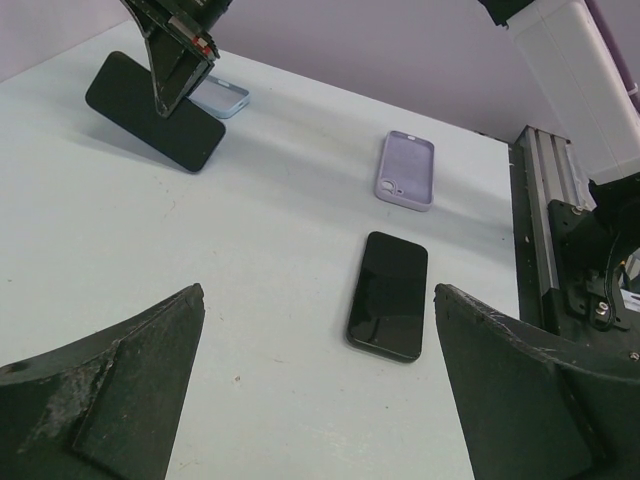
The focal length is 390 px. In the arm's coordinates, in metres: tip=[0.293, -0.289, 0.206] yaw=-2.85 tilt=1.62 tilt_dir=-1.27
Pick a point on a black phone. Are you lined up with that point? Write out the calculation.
Black phone: at (385, 325)
Spot straight below the gripper: (279, 439)
Error right in the image ≈ 0.092 m
Error up in the image ≈ 0.101 m
Image right, in the arm's axes = (cos(yaw), sin(yaw)) = (cos(-2.85), sin(-2.85)) = (-0.958, -0.287)
Image up, in the arm's axes = (-sin(yaw), cos(yaw)) = (0.287, -0.958)
Move = error right × image right + error up × image up = 0.092 × (-0.958, -0.287) + 0.101 × (0.287, -0.958) = (-0.059, -0.123) m
Target = tip + move = (0.293, -0.289) + (-0.059, -0.123) = (0.234, -0.412) m
Length of the move = √((-0.059)² + (-0.123)²) = 0.136 m
Lined up (within 0.02 m)? 0.136 ≥ 0.02, so no
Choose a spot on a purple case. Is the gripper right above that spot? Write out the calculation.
Purple case: at (405, 175)
Spot straight below the gripper: (279, 439)
Error right in the image ≈ 0.147 m
Error up in the image ≈ 0.337 m
Image right, in the arm's axes = (cos(yaw), sin(yaw)) = (cos(-2.85), sin(-2.85)) = (-0.958, -0.287)
Image up, in the arm's axes = (-sin(yaw), cos(yaw)) = (0.287, -0.958)
Move = error right × image right + error up × image up = 0.147 × (-0.958, -0.287) + 0.337 × (0.287, -0.958) = (-0.044, -0.365) m
Target = tip + move = (0.293, -0.289) + (-0.044, -0.365) = (0.249, -0.654) m
Length of the move = √((-0.044)² + (-0.365)²) = 0.368 m
Lined up (within 0.02 m)? 0.368 ≥ 0.02, so no
